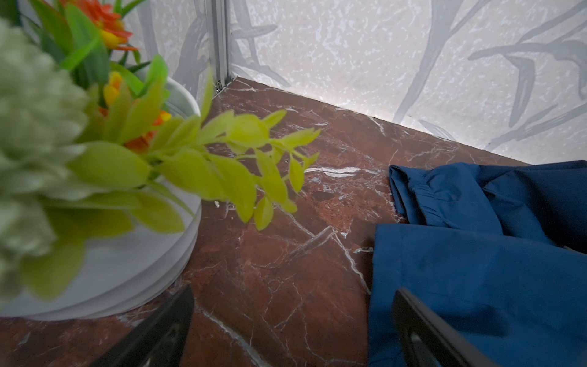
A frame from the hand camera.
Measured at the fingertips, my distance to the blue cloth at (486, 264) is 17.2 centimeters.
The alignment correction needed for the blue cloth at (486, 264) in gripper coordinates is 15.7 centimeters to the right and 4.1 centimeters down.
